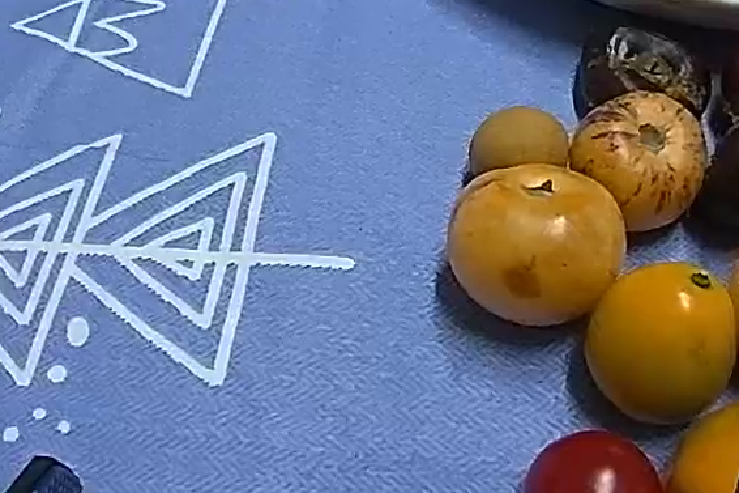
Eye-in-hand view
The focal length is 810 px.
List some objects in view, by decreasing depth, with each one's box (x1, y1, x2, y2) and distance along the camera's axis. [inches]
1. dark purple water chestnut: [574, 25, 712, 118], 9.8 in
2. small yellow orange fruit: [585, 262, 736, 424], 6.9 in

